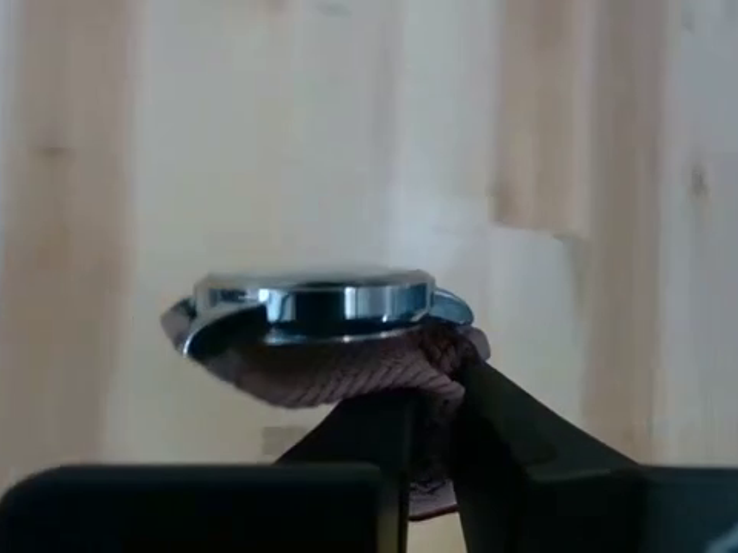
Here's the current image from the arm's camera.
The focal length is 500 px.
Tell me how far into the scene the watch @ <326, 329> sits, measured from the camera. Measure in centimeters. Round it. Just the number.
8
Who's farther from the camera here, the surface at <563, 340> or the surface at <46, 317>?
surface at <563, 340>
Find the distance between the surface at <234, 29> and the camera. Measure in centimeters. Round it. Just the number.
19
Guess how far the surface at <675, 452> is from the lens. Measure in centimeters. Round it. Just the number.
22
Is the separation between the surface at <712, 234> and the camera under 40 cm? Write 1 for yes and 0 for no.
1
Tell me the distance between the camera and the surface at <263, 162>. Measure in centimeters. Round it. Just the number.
19
